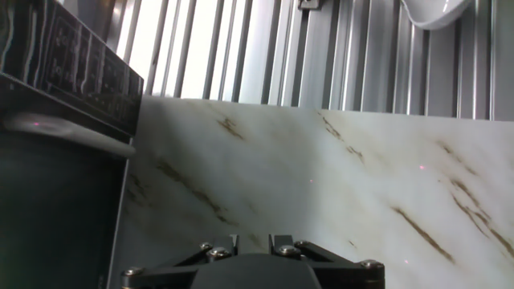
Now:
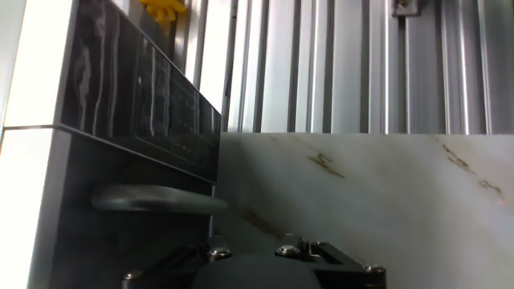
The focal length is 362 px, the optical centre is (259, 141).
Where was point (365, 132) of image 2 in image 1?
[265, 103]
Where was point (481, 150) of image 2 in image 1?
[352, 124]
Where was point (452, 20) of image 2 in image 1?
[345, 16]
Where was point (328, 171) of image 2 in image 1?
[231, 133]
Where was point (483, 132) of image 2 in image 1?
[356, 110]
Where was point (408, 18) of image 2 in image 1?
[311, 12]
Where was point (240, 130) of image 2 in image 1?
[163, 95]
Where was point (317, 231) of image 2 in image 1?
[218, 181]
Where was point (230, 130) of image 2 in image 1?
[153, 94]
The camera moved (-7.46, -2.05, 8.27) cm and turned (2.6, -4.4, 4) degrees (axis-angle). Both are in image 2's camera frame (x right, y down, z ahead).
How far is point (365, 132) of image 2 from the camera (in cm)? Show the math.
Same point in image 1: (265, 103)
Lens distortion: small
Corrected for the turn = (265, 103) rotated by (-2.6, 4.4, -4) degrees = (291, 118)
Disparity in x = 291 - 365 = -74 px
Pixels from centre = 291 - 259 = 32 px
Depth = (focal length * move right - pixels from centre * move ahead) / disparity = (362 * (-7.46) - 32 * 8.27) / (-74) = (-2700.52 - 264.64) / (-74) = -2965.16 / (-74) = 40.1 cm
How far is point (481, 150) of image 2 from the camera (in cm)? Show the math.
Same point in image 1: (352, 124)
Lens distortion: small
Corrected for the turn = (352, 124) rotated by (-2.6, 4.4, -4) degrees = (381, 133)
Disparity in x = 381 - 481 = -100 px
Pixels from centre = 381 - 259 = 122 px
Depth = (focal length * move right - pixels from centre * move ahead) / disparity = (362 * (-7.46) - 122 * 8.27) / (-100) = (-2700.52 - 1008.94) / (-100) = -3709.46 / (-100) = 37.1 cm
